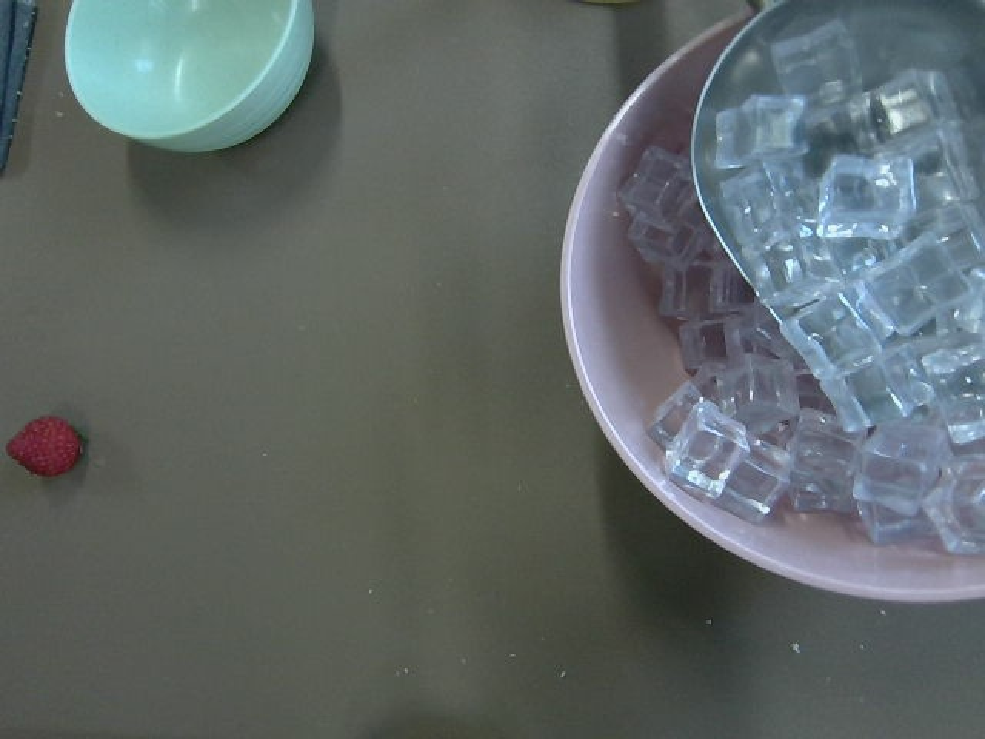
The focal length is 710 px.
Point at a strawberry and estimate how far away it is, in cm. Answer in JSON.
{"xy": [46, 447], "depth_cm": 36.8}
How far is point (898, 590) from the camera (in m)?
0.204
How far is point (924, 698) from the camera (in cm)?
27.9
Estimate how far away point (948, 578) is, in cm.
21.0
